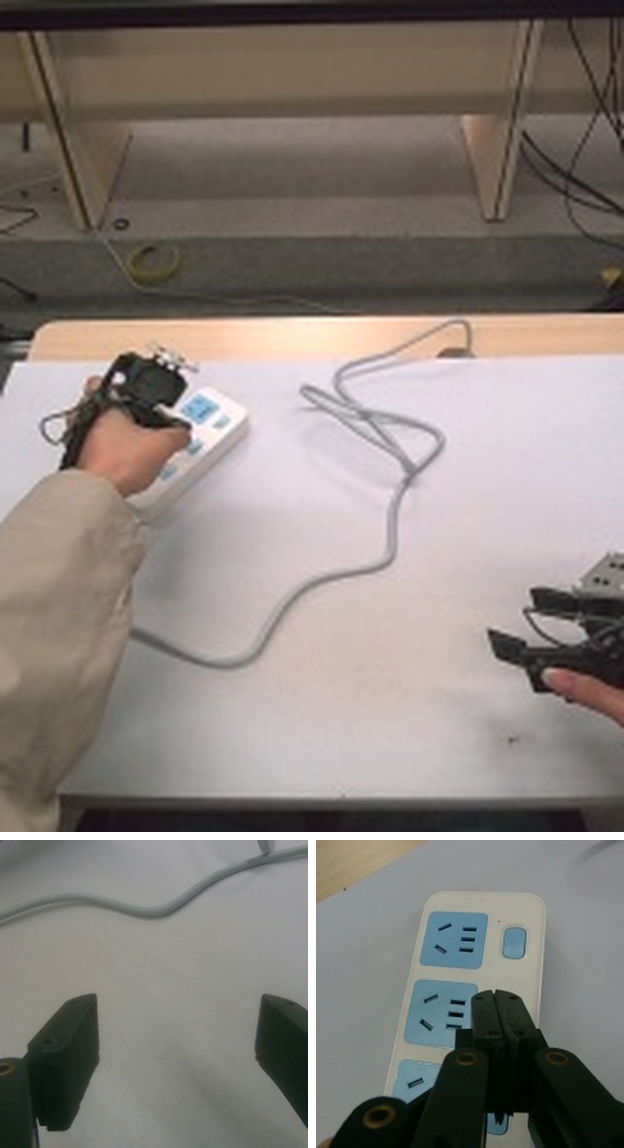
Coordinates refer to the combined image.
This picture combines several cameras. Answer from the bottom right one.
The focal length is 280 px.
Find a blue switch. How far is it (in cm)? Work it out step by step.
Position in the image: (514, 942)
Opposite edges: (504, 943), (525, 943)
Apparent size = 525 - 504 = 21 px
True size ~ 1.2 cm
Distance from the camera = focal length * true size / apparent size = 280 * 1.2 / 21 = 16.0 cm
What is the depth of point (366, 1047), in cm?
17.4
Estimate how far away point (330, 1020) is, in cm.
18.4
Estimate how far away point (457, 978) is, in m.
0.147
